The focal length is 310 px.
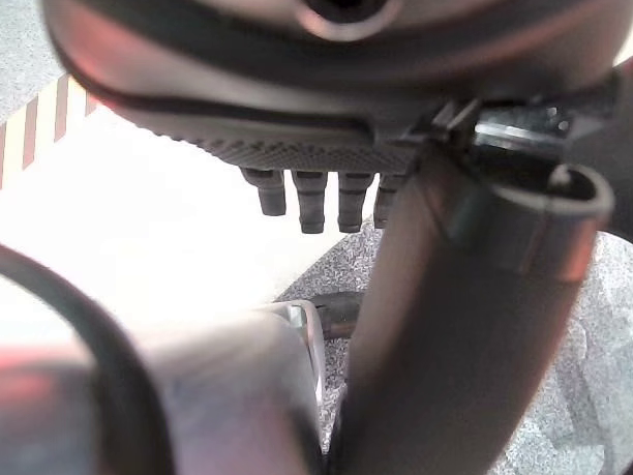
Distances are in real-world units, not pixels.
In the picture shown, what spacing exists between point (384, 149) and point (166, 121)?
46 mm

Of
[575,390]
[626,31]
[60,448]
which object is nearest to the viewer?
[626,31]

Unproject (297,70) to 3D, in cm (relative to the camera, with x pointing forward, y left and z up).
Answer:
(5.2, 0.3, 2.7)

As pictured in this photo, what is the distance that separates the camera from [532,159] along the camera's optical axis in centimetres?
6.3

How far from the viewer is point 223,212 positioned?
0.557m

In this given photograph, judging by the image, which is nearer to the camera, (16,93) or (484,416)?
(484,416)

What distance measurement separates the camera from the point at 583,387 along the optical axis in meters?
0.508

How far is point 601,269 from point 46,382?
2.423 feet

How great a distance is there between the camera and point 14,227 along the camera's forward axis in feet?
1.809

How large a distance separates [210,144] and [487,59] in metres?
0.057

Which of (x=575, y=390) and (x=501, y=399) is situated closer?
(x=501, y=399)

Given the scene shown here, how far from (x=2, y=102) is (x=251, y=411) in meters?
0.754

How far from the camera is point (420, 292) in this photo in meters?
0.067

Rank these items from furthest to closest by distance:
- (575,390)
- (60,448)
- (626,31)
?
(575,390) → (60,448) → (626,31)

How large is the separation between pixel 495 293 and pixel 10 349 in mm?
135

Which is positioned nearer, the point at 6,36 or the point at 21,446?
the point at 21,446

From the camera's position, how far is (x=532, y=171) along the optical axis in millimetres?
60

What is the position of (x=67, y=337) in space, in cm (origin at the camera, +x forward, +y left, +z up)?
(10.8, 8.4, -3.4)

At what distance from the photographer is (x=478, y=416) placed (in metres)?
0.066

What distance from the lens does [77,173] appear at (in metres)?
0.557

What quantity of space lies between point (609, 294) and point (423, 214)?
0.689m

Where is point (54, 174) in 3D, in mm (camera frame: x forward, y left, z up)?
(558, 449, 107)

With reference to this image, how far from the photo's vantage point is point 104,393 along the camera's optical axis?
0.089m
